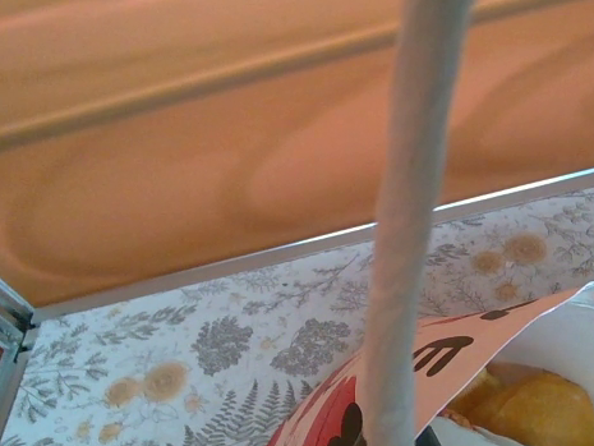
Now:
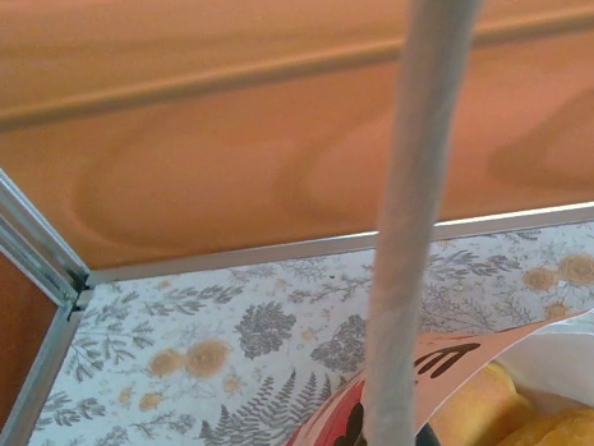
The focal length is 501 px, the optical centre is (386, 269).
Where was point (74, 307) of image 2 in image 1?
[21, 348]
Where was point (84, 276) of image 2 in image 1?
[29, 315]
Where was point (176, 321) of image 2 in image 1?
[130, 348]
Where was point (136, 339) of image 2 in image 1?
[89, 371]
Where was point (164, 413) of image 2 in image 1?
[125, 442]
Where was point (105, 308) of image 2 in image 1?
[53, 344]
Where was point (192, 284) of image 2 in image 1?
[143, 308]
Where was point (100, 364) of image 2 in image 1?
[53, 402]
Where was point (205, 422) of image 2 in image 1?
[169, 445]
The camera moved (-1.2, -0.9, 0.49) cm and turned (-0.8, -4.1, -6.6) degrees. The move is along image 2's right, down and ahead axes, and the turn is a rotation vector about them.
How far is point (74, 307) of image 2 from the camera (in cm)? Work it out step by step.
Match in image 1: (21, 348)
Lens distortion: too large to triangulate
Depth ≈ 55.5 cm
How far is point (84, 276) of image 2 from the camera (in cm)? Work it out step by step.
Match in image 1: (29, 315)
Lens distortion: small
Corrected for the turn = (29, 315) rotated by (0.8, 4.1, 6.6) degrees = (78, 269)
Disparity in y = 269 − 276 = -7 px, too small to triangulate
Depth ≈ 58.3 cm
